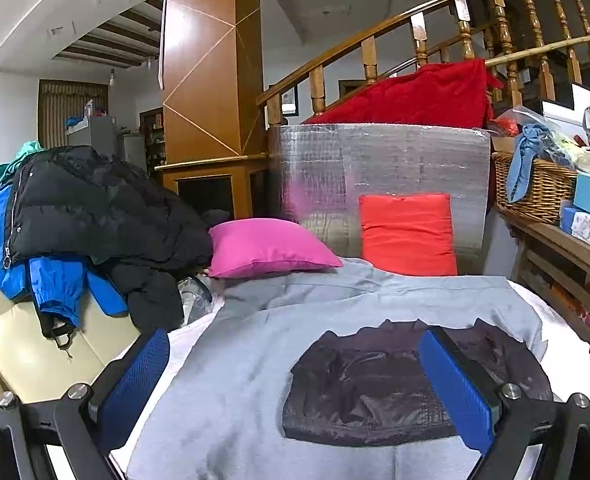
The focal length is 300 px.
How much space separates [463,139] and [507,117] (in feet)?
0.909

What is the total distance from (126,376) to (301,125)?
1293 mm

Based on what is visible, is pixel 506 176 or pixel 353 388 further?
pixel 506 176

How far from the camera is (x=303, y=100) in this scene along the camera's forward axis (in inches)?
171.95

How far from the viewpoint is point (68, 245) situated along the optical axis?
51.8 cm

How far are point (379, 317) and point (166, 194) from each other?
793mm

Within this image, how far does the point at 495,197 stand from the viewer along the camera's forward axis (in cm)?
112.4

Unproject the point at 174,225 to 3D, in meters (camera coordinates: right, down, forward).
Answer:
(-0.366, -0.046, 0.849)

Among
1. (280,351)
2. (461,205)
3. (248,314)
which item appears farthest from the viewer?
(461,205)

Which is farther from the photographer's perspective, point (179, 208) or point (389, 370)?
point (179, 208)

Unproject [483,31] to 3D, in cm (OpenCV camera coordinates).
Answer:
(182.9, -202.2, 186.8)

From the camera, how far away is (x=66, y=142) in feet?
11.023

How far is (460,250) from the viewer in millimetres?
1246

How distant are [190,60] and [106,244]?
36.25 inches

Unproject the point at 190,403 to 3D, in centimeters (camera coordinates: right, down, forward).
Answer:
(-21.4, 33.4, 50.9)

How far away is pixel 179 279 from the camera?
0.881 meters

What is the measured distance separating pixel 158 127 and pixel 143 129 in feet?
1.124

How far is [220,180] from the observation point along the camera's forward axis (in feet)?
3.908

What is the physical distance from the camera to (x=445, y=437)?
0.372 meters

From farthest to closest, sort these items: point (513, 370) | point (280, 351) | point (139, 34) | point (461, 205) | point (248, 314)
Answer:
point (139, 34) > point (461, 205) > point (248, 314) > point (280, 351) > point (513, 370)

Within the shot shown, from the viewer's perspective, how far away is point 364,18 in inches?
133.93

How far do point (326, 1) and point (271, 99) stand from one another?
3.042 meters
